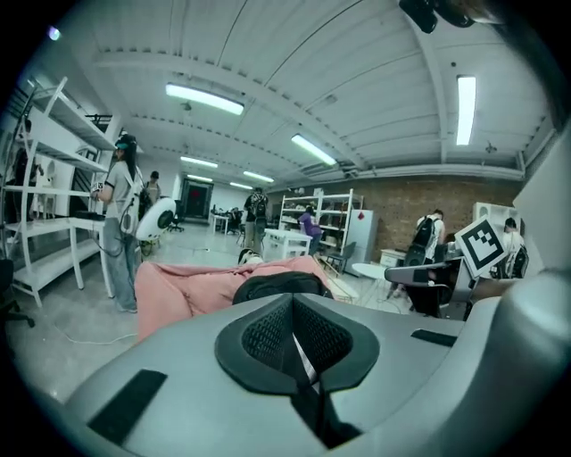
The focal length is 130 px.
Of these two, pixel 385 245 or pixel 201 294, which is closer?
pixel 201 294

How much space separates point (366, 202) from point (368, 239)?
3.885 feet

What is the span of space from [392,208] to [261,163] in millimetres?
4279

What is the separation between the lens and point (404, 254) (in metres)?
2.162

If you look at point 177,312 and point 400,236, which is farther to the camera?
point 400,236

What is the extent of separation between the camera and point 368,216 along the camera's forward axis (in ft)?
8.927

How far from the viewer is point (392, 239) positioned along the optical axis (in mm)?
2730

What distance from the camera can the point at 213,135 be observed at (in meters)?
2.833

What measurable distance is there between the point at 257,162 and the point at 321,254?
379.4 centimetres

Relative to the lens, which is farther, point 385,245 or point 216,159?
point 216,159

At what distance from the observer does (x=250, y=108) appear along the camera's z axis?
1.938 m

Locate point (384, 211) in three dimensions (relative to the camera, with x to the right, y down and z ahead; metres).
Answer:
(2.380, -0.424, 2.937)

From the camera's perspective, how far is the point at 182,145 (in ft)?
10.795

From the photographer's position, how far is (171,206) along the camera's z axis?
968mm

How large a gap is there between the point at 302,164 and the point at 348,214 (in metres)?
2.270

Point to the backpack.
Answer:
(280, 285)

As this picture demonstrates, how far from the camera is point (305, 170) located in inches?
168.76

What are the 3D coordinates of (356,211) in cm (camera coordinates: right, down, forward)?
(159.6, -37.9, 295.8)
